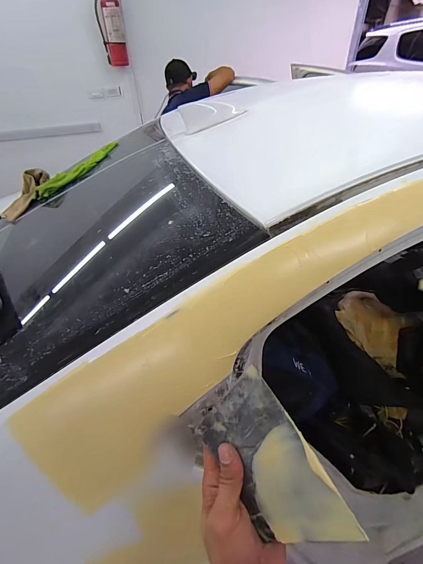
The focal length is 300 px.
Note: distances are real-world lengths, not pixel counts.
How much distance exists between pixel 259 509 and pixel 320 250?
0.314 meters

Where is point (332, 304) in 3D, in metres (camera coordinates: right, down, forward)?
(0.468, 0.088, 1.155)

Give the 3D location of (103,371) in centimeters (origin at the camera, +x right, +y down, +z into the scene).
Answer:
(-14.9, 12.3, 41.0)

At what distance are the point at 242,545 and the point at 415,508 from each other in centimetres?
115.6

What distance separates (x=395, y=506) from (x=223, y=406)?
3.707 feet

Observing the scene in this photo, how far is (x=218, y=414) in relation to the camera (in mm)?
294

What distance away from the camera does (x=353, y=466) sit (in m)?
0.907

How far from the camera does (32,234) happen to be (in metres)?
0.891

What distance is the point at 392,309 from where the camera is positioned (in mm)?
1198

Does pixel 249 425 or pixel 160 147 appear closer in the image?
pixel 249 425

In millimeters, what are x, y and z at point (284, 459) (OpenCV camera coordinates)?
(63, 153, 257)

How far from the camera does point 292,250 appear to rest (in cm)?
42.3

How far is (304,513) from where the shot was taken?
0.246 meters

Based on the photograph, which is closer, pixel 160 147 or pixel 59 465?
pixel 59 465

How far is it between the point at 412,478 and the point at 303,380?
25.02 inches

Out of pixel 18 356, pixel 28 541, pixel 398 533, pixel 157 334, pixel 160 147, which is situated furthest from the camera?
pixel 398 533

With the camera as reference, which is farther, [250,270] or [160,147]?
[160,147]

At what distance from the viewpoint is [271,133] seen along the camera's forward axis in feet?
2.258

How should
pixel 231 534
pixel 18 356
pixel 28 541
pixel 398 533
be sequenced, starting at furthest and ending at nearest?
pixel 398 533 → pixel 28 541 → pixel 18 356 → pixel 231 534

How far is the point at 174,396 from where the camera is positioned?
44.2cm

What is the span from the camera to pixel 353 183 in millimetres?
473

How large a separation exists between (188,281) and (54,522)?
581mm

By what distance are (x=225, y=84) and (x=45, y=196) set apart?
143.8 cm
